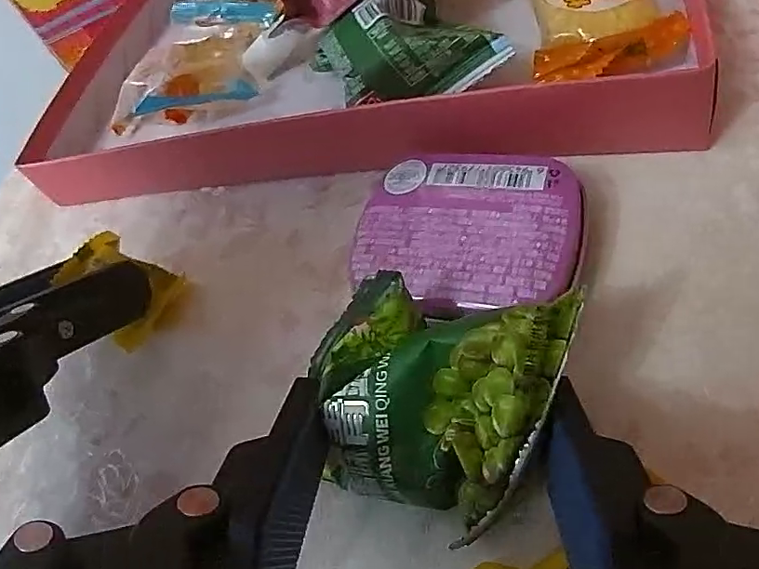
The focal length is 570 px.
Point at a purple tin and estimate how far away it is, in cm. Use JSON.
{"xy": [472, 234], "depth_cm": 13.7}
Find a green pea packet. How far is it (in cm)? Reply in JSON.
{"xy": [452, 412], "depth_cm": 10.4}
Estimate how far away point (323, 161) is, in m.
0.178
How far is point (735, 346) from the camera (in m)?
0.119
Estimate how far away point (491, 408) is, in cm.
10.1
